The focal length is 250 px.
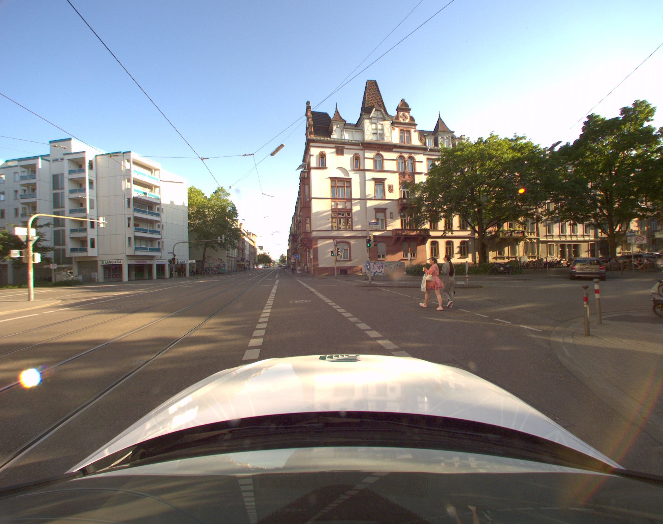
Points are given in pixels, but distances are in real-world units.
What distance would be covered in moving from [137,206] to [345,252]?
107ft

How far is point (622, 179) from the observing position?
22.1 metres

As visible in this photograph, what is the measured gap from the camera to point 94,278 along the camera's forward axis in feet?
117

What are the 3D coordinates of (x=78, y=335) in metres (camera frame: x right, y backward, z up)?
(-6.11, -5.88, -1.76)

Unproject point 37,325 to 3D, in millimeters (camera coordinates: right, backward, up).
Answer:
(-8951, -7436, -1917)

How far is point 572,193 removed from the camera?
21960mm

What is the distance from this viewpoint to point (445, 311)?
759cm

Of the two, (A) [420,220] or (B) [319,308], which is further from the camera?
(A) [420,220]

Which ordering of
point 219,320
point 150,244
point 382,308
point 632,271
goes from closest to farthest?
point 219,320 < point 382,308 < point 632,271 < point 150,244

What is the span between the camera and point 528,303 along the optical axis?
879cm

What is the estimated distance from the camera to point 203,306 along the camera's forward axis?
32.0ft

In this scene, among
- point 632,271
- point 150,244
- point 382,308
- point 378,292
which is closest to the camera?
point 382,308

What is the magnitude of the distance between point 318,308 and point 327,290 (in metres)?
5.54

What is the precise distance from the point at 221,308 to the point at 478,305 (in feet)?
29.8

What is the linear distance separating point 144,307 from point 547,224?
50456mm

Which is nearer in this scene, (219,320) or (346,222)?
(219,320)

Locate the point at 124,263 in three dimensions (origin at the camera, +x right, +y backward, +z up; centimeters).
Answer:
(-3002, -3525, -39)

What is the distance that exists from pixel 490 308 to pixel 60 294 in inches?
1102

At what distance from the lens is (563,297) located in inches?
385

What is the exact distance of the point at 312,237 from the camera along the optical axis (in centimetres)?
3074

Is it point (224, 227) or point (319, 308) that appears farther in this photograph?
point (224, 227)

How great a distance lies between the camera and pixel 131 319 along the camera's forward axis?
25.4ft

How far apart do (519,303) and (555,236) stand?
4178 centimetres
